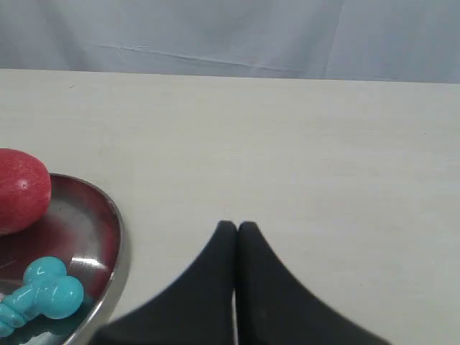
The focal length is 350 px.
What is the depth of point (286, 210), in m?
0.379
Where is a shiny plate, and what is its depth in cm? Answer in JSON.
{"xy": [109, 223], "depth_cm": 35.3}
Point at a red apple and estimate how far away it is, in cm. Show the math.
Position in the image: (21, 190)
Endpoints: (25, 153), (25, 227)
Apparent size = 227 - 153 = 74 px
Actual size: about 7.1 cm
Depth = focal length * actual size / apparent size = 350 * 7.1 / 74 = 33.6 cm
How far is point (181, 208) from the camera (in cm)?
38.4
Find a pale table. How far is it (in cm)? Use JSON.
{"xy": [308, 143], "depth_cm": 48.4}
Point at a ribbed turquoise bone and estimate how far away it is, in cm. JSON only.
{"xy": [43, 296], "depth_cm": 27.2}
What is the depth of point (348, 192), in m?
0.401
